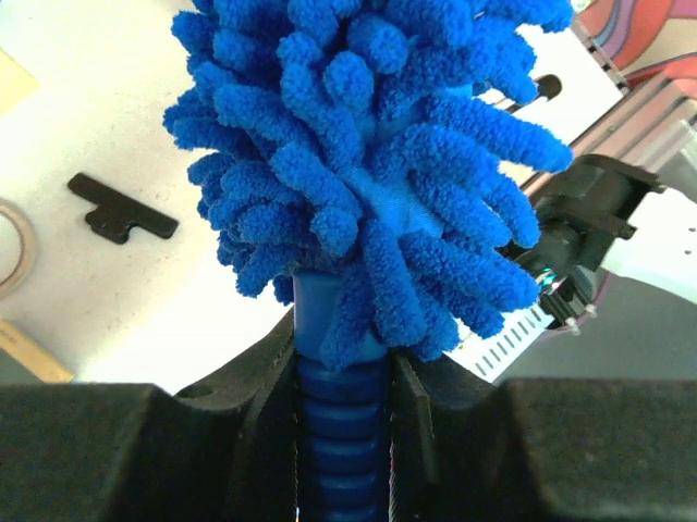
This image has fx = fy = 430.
Input: Farther one, point column 469, row 89 or point column 9, row 311? Tell me briefly.
Output: Farther: point column 9, row 311
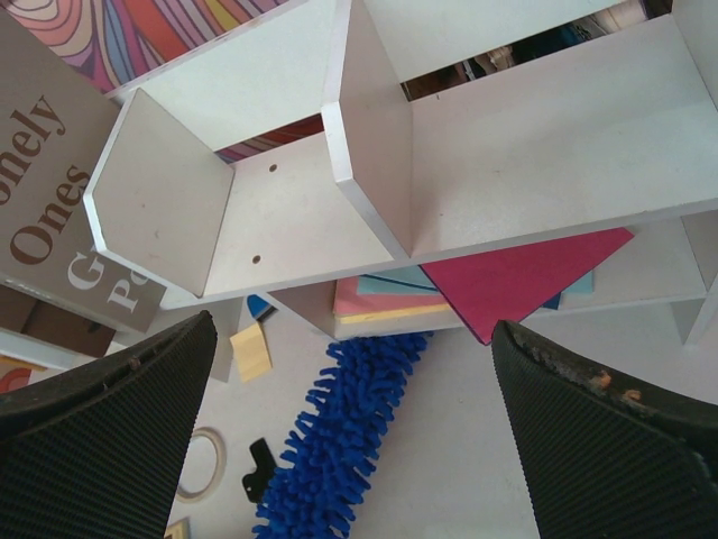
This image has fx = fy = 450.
Input: Farther one, point column 264, row 341 or point column 711, row 329? Tell me briefly.
Output: Farther: point column 264, row 341
